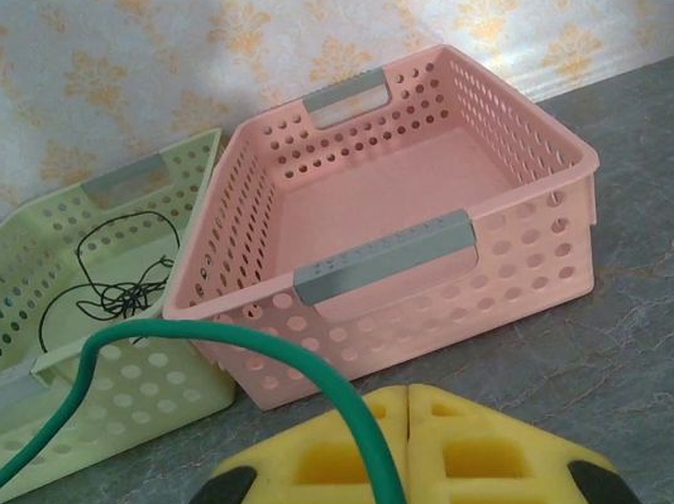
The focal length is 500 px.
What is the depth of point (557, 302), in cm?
25.9
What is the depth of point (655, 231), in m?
0.288
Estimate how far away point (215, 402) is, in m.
0.272
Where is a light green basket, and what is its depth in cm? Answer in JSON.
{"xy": [156, 384], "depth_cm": 25.4}
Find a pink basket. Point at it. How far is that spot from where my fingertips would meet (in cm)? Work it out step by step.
Where the fingertips would meet: pixel (409, 407), depth ~ 9.3 cm
Pink basket: pixel (422, 233), depth ~ 20.9 cm
Forward = object depth - fingertip depth = 20.9 - 9.3 = 11.6 cm
Right of the fingertips ~ 0.6 cm
Down from the fingertips ~ -3.1 cm
Distance = sqrt(forward**2 + right**2 + down**2) = sqrt(11.6**2 + 0.6**2 + (-3.1)**2) = 12.0 cm
